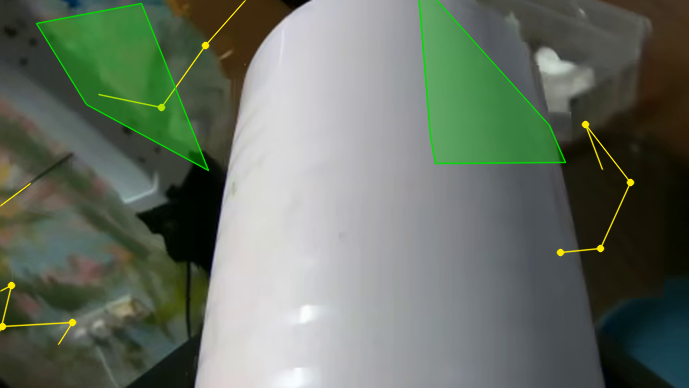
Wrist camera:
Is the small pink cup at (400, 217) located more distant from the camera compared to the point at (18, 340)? No.
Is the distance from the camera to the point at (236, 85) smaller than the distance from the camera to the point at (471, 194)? No.
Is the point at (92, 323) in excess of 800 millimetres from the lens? Yes.
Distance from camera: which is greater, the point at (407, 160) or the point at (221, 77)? The point at (221, 77).
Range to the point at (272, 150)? 74 millimetres.
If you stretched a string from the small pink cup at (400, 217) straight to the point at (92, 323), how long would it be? 1639 millimetres.
